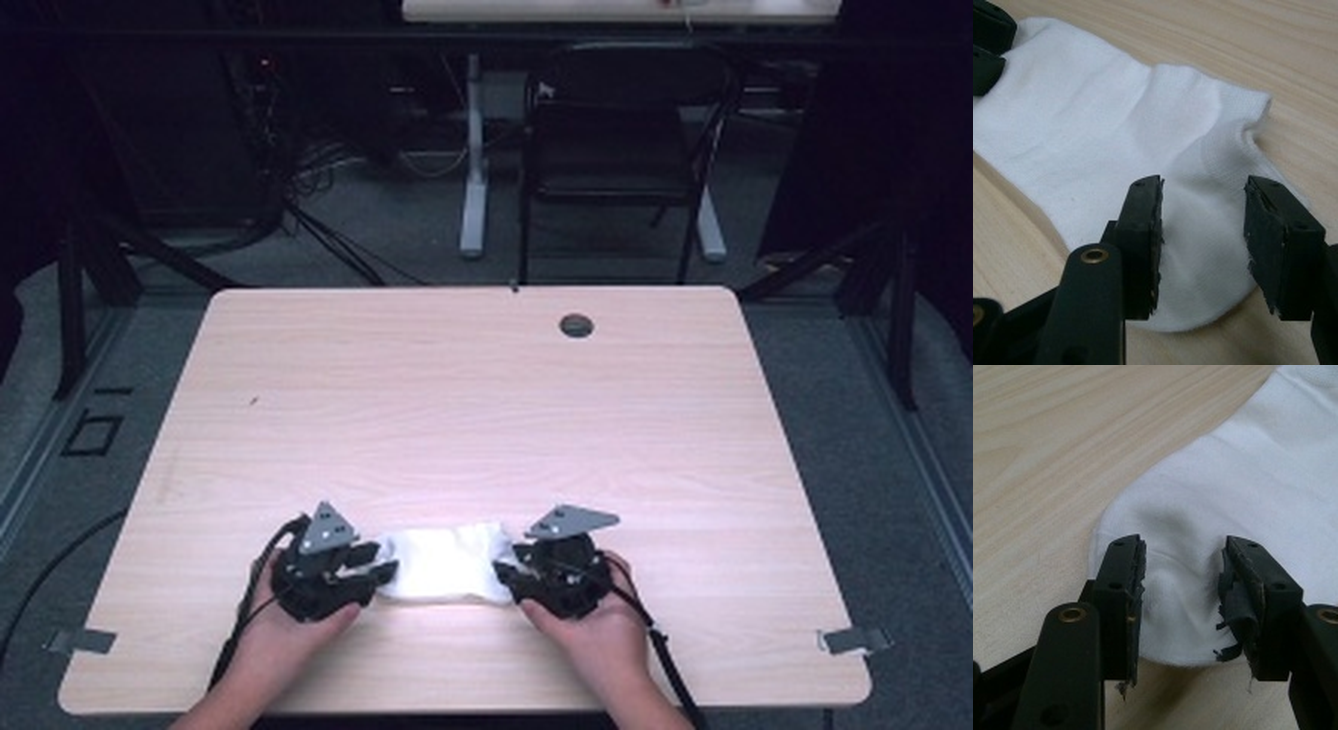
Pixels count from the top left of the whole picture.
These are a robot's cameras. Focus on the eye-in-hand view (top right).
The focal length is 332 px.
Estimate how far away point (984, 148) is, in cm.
14.6
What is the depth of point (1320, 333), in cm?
6.7
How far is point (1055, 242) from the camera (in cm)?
11.6
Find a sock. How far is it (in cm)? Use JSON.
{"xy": [1104, 128], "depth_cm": 13.7}
